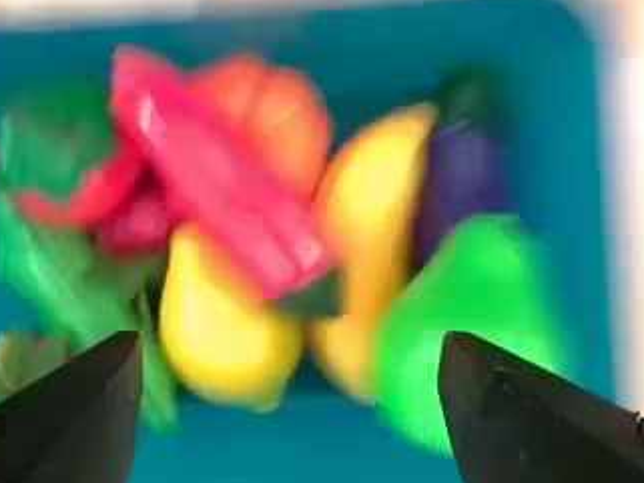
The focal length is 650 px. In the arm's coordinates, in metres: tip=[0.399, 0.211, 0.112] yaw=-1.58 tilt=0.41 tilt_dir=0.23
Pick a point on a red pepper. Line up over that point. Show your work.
Red pepper: pixel (201, 173)
Spot straight below the gripper: (300, 330)
Offset right in the image ≈ -0.024 m
Offset up in the image ≈ 0.041 m
Image right, in the arm's axes = (cos(yaw), sin(yaw)) = (cos(-1.58), sin(-1.58)) = (-0.009, -1.000)
Image up, in the arm's axes = (-sin(yaw), cos(yaw)) = (1.000, -0.009)
Move = offset right × image right + offset up × image up = -0.024 × (-0.009, -1.000) + 0.041 × (1.000, -0.009) = (0.041, 0.024) m
Goal = tip + move = (0.399, 0.211) + (0.041, 0.024) = (0.440, 0.235) m
Length of the move = √(0.041² + 0.024²) = 0.048 m
Lined up before the move (within 0.02 m)? 0.048 ≥ 0.02, so no
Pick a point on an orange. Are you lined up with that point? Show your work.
Orange: pixel (271, 111)
Spot straight below the gripper: (300, 330)
Offset right in the image ≈ -0.008 m
Offset up in the image ≈ 0.060 m
Image right, in the arm's axes = (cos(yaw), sin(yaw)) = (cos(-1.58), sin(-1.58)) = (-0.009, -1.000)
Image up, in the arm's axes = (-sin(yaw), cos(yaw)) = (1.000, -0.009)
Move = offset right × image right + offset up × image up = -0.008 × (-0.009, -1.000) + 0.060 × (1.000, -0.009) = (0.060, 0.007) m
Goal = tip + move = (0.399, 0.211) + (0.060, 0.007) = (0.459, 0.218) m
Length of the move = √(0.060² + 0.007²) = 0.060 m
Lined up (within 0.02 m)? 0.060 ≥ 0.02, so no
